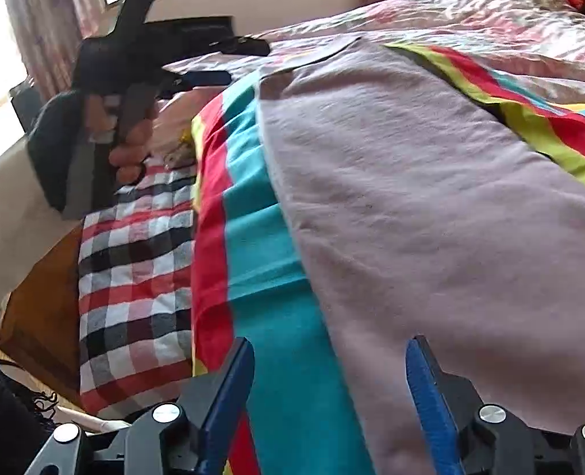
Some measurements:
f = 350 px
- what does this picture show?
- it shows a plain greyish cloth spread over colorful striped fabric, with a hand-held gripper tool off to the upper left and gripper fingers at the bottom.
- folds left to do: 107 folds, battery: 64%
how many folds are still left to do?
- 107 folds
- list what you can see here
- greyish cloth, striped fabric, checked fabric, a hand, dark gripper tools
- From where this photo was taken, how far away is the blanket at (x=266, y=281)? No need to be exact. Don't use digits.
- twenty-three centimetres
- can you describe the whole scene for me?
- a plain greyish-mauve cloth is laid out on top of a brightly striped fabric with teal, red and yellow bands. there's checked fabric to the left, and a hand is holding a dark gripper-like tool at the upper left. two more dark gripper fingers poke in from the bottom edge.
